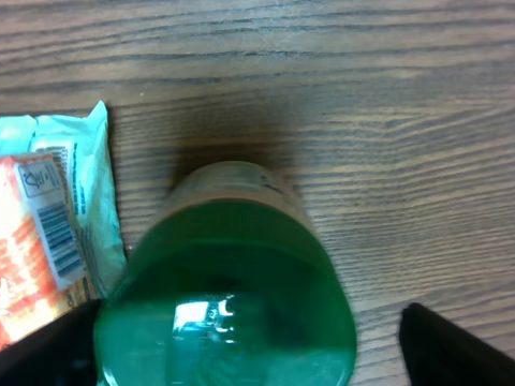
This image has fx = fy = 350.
**Question:** Which side of the image centre has room free of the barcode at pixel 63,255, right or left?
**Answer:** Right

**Question:** If the orange package were slid straight up to the top edge of the photo, would it still be in the right half?
**Answer:** No

**Question:** Using screen coordinates where y increases downward, is the dy needed to move a cursor from the barcode to the teal packet at pixel 71,137 negative or positive?
**Answer:** Negative

